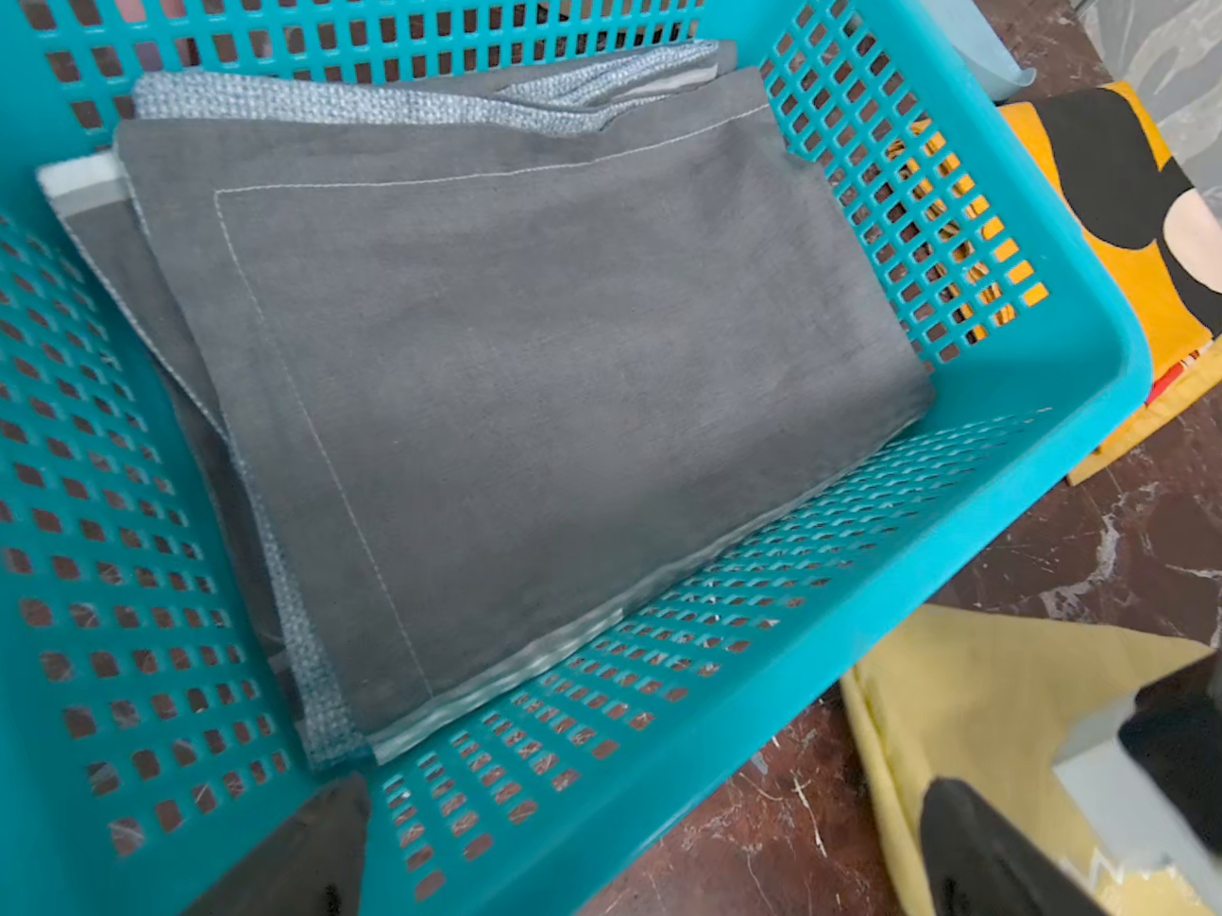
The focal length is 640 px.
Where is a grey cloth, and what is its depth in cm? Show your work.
Location: (551, 354)
Opposite edges: (236, 450), (818, 170)
Size in the image = √((818 − 236)² + (450 − 170)²) = 646 px
True size ≈ 25.6 cm
Depth = focal length × true size / size in the image = 640 × 25.6 / 646 = 25.4 cm
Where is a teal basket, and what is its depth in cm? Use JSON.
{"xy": [79, 759], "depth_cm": 11.5}
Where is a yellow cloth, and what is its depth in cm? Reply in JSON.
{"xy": [967, 697], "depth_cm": 28.6}
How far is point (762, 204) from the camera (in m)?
0.292
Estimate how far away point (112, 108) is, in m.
0.192
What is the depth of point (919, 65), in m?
0.268
